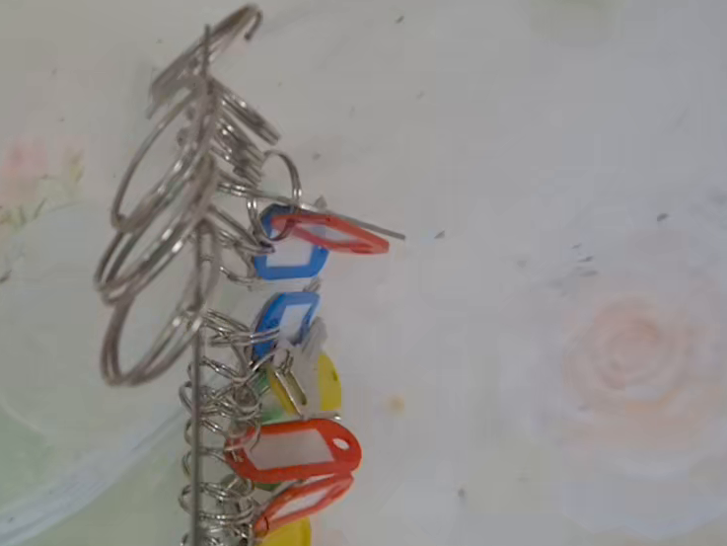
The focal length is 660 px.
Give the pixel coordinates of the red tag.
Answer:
[329, 231]

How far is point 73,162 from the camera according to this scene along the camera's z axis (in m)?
0.336

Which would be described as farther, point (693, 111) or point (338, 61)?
point (338, 61)

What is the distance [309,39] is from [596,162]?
13.8 cm

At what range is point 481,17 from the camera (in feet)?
1.054

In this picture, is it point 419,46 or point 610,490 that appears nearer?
point 610,490

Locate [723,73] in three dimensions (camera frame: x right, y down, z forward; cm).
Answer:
(13.3, -7.3, 30.2)

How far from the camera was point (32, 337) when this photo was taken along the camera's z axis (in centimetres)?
31.8

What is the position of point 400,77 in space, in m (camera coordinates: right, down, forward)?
(0.013, -0.085, 0.320)

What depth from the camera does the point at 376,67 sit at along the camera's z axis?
1.060 feet

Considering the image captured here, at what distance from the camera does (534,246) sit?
11.67 inches

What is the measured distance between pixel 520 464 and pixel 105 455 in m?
0.181

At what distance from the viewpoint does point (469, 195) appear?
30.4 centimetres

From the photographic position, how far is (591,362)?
284 millimetres

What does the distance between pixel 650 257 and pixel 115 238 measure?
23.1cm

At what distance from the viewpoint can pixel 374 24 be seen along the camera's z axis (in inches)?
12.92

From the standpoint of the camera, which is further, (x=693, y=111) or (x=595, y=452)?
(x=693, y=111)

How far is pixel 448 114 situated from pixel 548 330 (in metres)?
0.097
